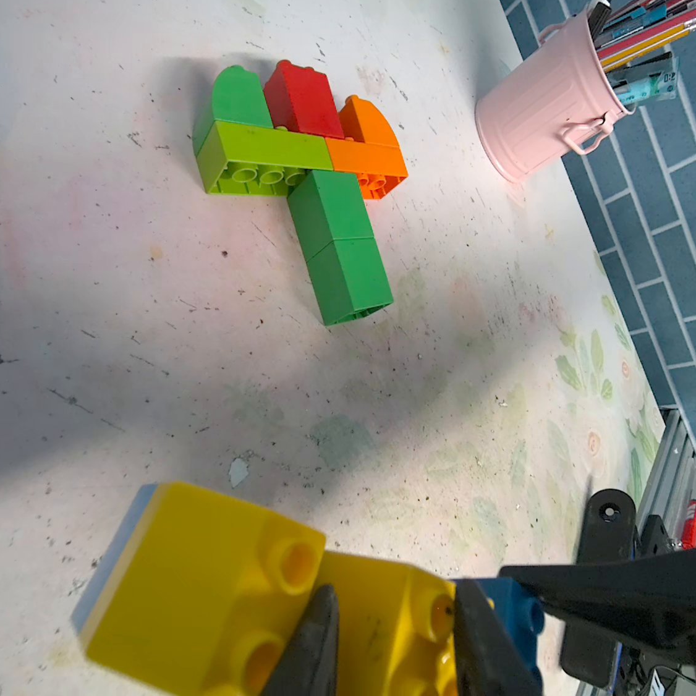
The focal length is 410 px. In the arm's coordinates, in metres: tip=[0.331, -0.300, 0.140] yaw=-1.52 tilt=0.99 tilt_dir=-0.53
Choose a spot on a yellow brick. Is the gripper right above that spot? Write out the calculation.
Yellow brick: pixel (387, 628)
Going straight down, the gripper lands at: (395, 587)
Error right in the picture ≈ -0.010 m
Error up in the picture ≈ -0.004 m
Picture right, in the arm's axes = (cos(yaw), sin(yaw)) = (cos(-1.52), sin(-1.52)) = (0.051, -0.999)
Picture up, in the arm's axes = (-sin(yaw), cos(yaw)) = (0.999, 0.051)
Move = error right · picture right + error up · picture up = -0.010 · (0.051, -0.999) + (-0.004) · (0.999, 0.051) = (-0.005, 0.010) m
Target = tip + move = (0.331, -0.300) + (-0.005, 0.010) = (0.326, -0.290) m
Length of the move = √((-0.005)² + 0.010²) = 0.011 m
Lined up (within 0.02 m)? 0.011 < 0.02, so yes
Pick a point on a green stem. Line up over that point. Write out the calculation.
Green stem: pixel (340, 241)
Going straight down, the gripper lands at: (395, 587)
Error right in the picture ≈ 0.040 m (as if seen from straight overhead; perspective puts the point's pixel left of the landing spot)
Error up in the picture ≈ 0.145 m
Picture right, in the arm's axes = (cos(yaw), sin(yaw)) = (cos(-1.52), sin(-1.52)) = (0.051, -0.999)
Picture up, in the arm's axes = (-sin(yaw), cos(yaw)) = (0.999, 0.051)
Move = error right · picture right + error up · picture up = 0.040 · (0.051, -0.999) + 0.145 · (0.999, 0.051) = (0.147, -0.033) m
Target = tip + move = (0.331, -0.300) + (0.147, -0.033) = (0.478, -0.333) m
Length of the move = √(0.147² + (-0.033)²) = 0.151 m
Lined up to begin with (within 0.02 m)? 0.151 ≥ 0.02, so no
